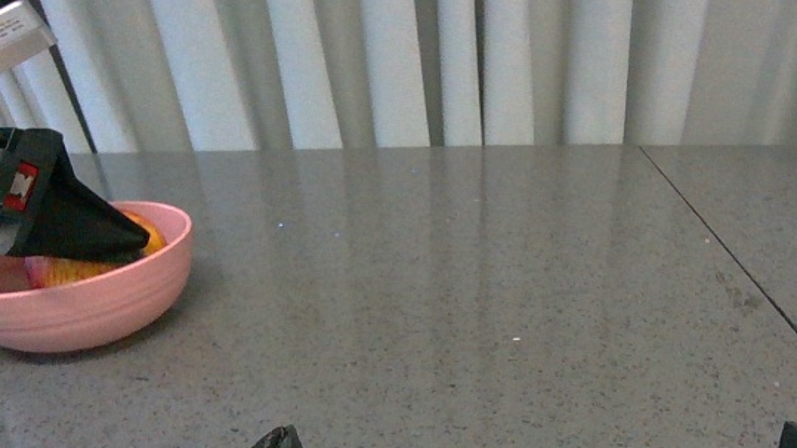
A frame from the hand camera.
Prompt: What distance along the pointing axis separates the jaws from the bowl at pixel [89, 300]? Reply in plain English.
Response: Looks like 18.3 centimeters.

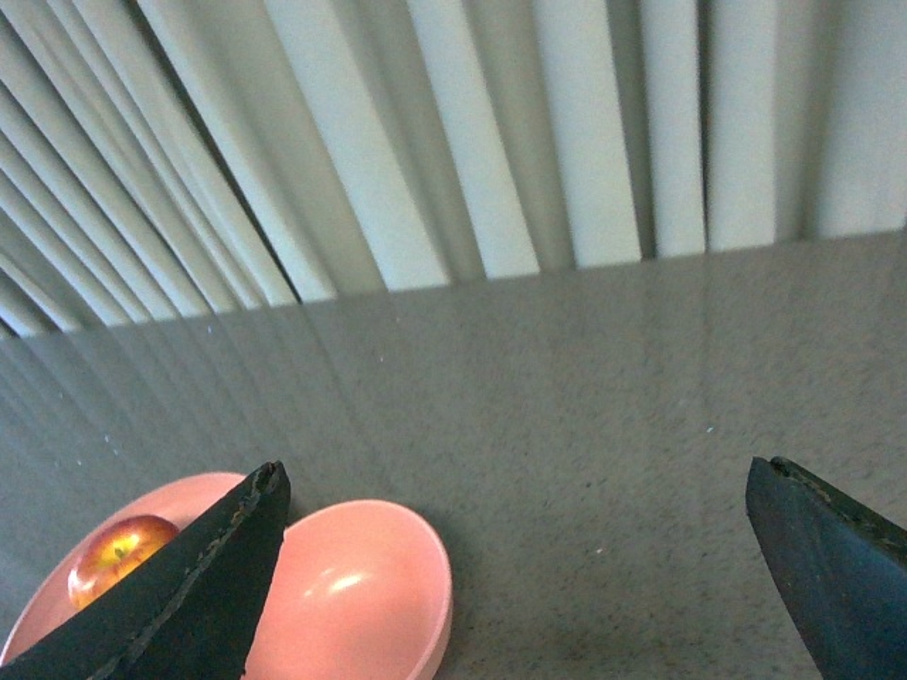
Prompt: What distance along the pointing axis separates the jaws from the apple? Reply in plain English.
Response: Looks like 17.2 centimeters.

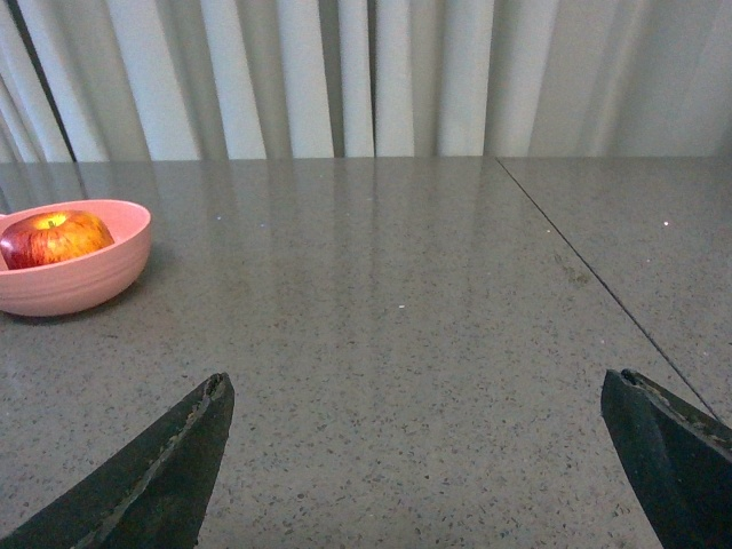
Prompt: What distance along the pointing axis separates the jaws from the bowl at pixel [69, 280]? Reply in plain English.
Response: Looks like 18.3 centimeters.

